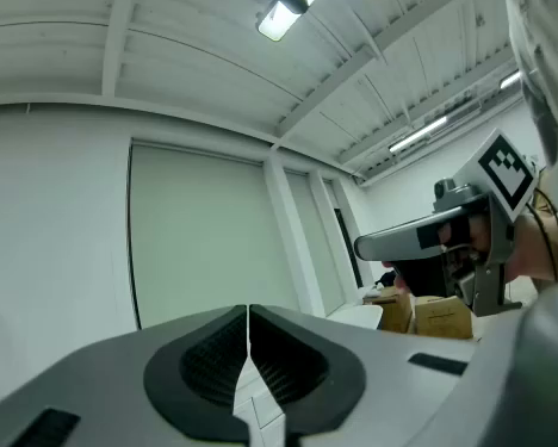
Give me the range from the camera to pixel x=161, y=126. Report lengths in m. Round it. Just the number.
1.3
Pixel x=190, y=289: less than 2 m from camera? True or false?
True.
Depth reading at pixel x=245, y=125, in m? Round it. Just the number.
1.7
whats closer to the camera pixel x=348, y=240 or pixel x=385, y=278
pixel x=385, y=278
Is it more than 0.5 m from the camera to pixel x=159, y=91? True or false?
True.
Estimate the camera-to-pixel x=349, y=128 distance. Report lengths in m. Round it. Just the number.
2.6
